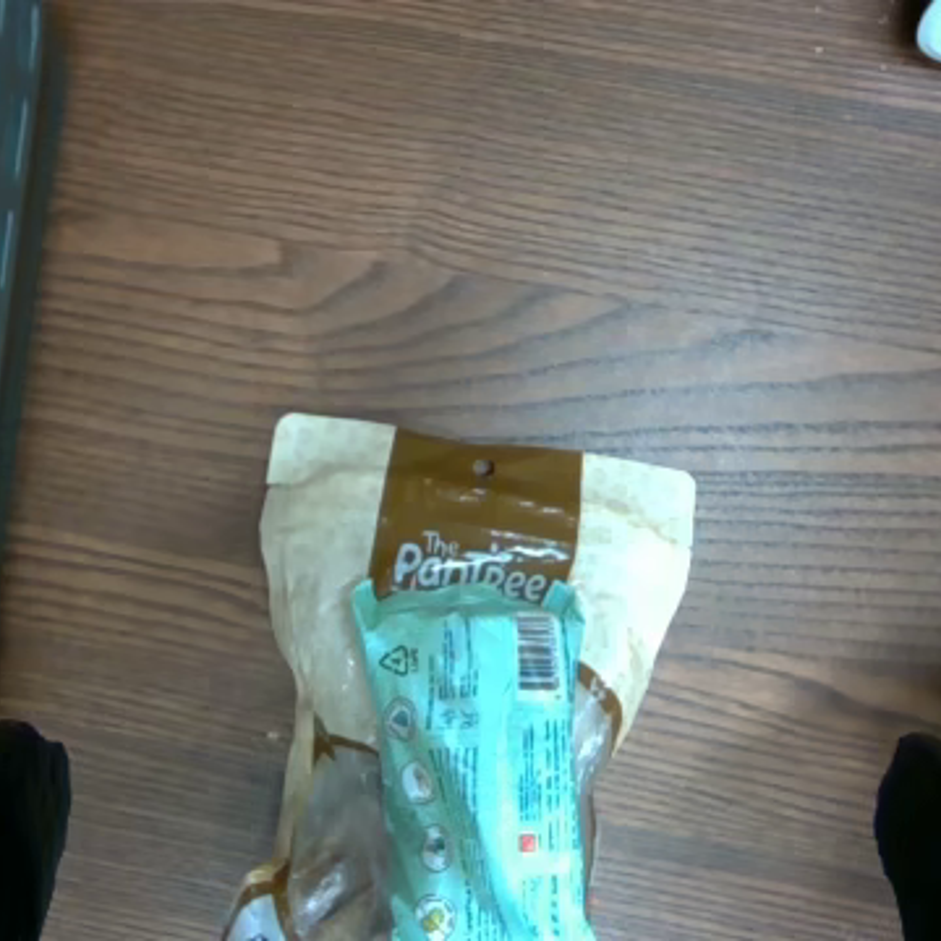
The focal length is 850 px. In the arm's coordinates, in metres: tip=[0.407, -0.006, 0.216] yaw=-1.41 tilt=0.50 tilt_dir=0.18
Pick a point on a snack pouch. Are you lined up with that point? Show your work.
Snack pouch: at (474, 602)
Going straight down, the gripper lands at: (463, 599)
Offset right in the image ≈ 0.003 m
Offset up in the image ≈ -0.001 m
Image right, in the arm's axes = (cos(yaw), sin(yaw)) = (cos(-1.41), sin(-1.41)) = (0.160, -0.987)
Image up, in the arm's axes = (-sin(yaw), cos(yaw)) = (0.987, 0.160)
Move = offset right × image right + offset up × image up = 0.003 × (0.160, -0.987) + (-0.001) × (0.987, 0.160) = (-0.001, -0.003) m
Goal = tip + move = (0.407, -0.006) + (-0.001, -0.003) = (0.406, -0.009) m
Distance to move = √((-0.001)² + (-0.003)²) = 0.003 m
Lined up (within 0.02 m)? 0.003 < 0.02, so yes
